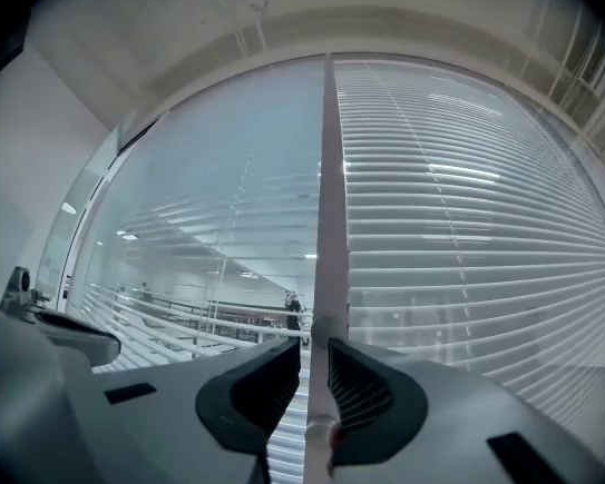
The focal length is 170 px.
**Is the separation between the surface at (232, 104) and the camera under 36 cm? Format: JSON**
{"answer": false}

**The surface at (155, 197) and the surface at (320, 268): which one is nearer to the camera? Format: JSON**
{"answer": "surface at (320, 268)"}

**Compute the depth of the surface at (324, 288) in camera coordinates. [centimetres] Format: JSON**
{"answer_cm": 15.3}

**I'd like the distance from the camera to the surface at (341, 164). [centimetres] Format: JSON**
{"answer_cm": 21.4}

